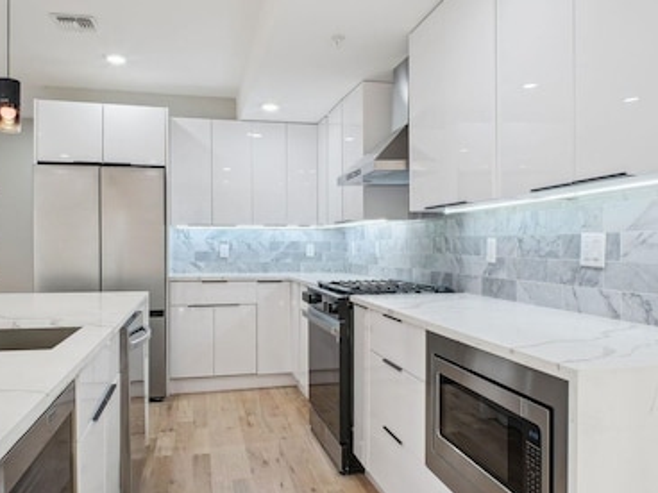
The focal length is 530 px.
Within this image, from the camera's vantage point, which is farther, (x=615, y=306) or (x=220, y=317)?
(x=220, y=317)

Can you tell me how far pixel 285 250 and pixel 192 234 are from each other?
86cm

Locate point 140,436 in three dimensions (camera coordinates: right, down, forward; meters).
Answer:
(-0.86, 0.87, 2.36)

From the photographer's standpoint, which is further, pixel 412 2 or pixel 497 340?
pixel 412 2

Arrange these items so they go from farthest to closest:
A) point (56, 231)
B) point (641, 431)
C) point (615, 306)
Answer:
point (56, 231)
point (615, 306)
point (641, 431)

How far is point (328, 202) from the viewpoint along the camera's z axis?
14.1 ft

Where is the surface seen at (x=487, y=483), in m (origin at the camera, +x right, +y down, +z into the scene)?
(0.45, 0.67, 1.48)

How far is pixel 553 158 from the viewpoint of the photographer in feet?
5.39

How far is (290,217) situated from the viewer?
182 inches

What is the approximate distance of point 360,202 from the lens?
3522 millimetres

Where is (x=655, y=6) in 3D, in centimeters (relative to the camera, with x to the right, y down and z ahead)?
(76, -56, 128)

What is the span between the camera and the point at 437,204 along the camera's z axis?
244 cm

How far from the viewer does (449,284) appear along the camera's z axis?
2.91 metres

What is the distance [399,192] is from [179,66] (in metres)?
1.95

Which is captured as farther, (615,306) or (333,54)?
(333,54)

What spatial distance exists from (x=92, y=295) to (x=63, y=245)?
1.45 meters

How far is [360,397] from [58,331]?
1.41 m

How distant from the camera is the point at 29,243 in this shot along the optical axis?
17.6 ft

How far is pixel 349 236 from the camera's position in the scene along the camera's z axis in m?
4.77

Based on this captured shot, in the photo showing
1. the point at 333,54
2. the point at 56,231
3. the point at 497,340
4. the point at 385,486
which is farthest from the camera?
the point at 56,231

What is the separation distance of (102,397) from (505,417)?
118 cm

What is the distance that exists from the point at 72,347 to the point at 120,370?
0.61m

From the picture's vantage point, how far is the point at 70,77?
4220 millimetres
